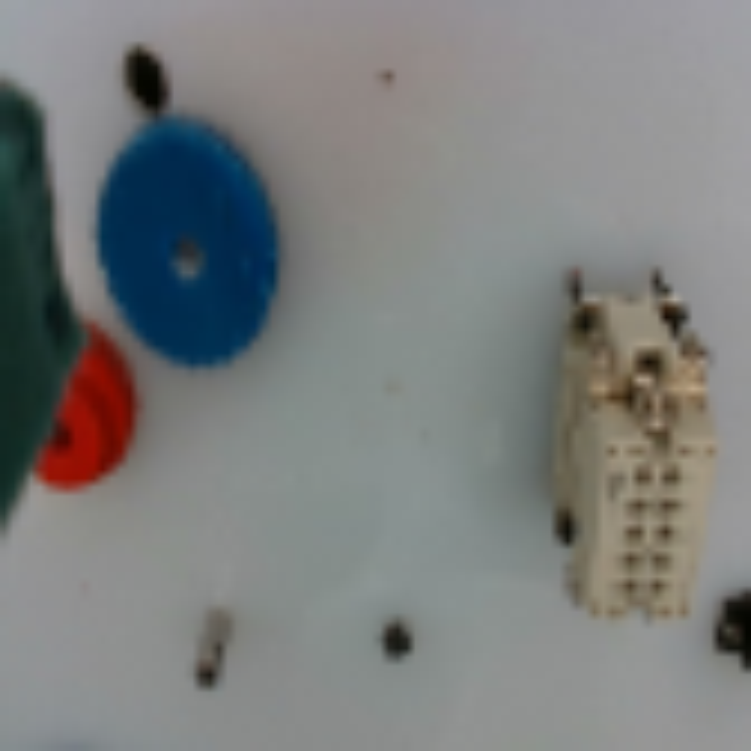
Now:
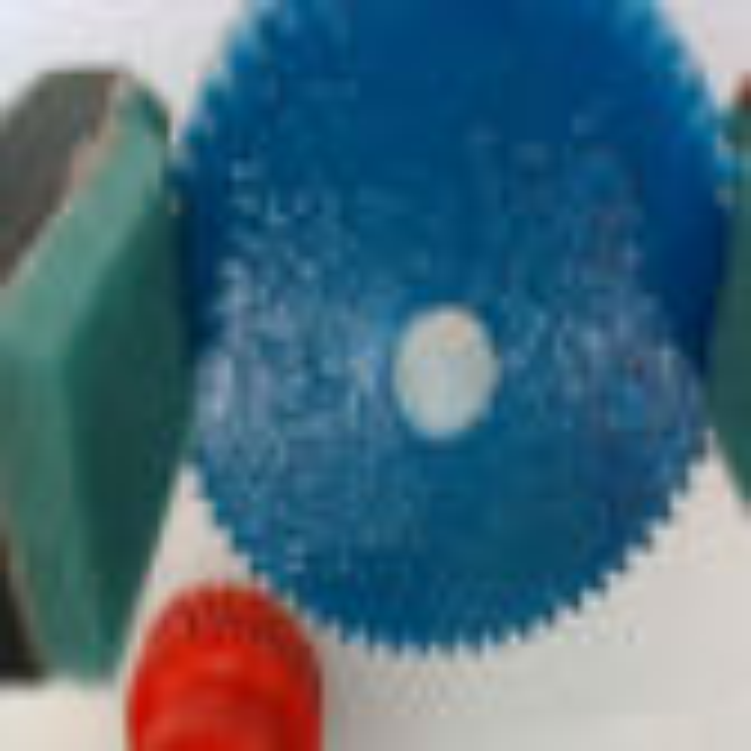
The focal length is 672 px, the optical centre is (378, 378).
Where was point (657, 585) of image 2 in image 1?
out of view
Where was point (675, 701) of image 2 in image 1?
out of view
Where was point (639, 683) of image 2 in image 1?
out of view
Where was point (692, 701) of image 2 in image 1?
out of view
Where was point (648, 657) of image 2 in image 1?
out of view
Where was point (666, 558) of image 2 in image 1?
out of view
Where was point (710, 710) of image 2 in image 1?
out of view
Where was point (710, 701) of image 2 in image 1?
out of view
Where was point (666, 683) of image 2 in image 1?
out of view
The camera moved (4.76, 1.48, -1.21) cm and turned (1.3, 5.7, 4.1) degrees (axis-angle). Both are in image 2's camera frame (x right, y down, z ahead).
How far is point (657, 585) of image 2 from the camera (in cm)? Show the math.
Same point in image 1: out of view, so can't triangulate
Estimated depth ≈ 27.8 cm
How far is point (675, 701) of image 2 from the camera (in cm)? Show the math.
Same point in image 1: out of view, so can't triangulate
Estimated depth ≈ 29.8 cm
